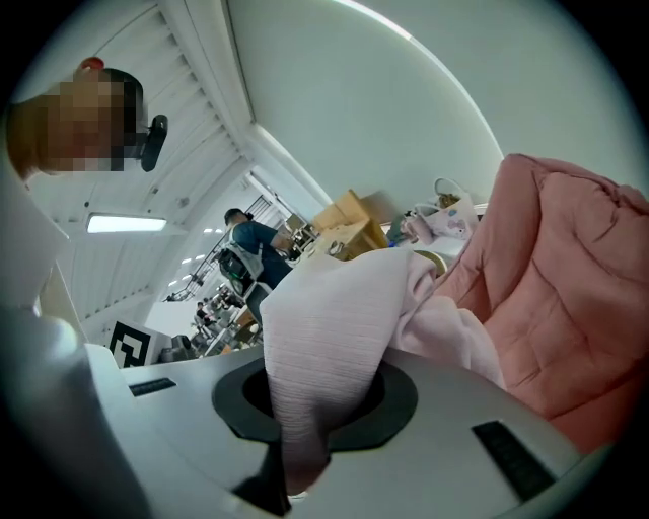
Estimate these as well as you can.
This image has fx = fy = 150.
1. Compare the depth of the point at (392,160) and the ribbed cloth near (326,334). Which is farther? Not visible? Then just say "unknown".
The point at (392,160) sits farther back.
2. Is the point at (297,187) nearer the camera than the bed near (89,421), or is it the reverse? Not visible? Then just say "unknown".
unknown
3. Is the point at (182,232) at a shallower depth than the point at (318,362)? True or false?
false
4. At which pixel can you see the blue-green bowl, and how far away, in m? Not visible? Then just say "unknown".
unknown
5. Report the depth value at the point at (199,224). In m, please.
The depth is 2.45 m.
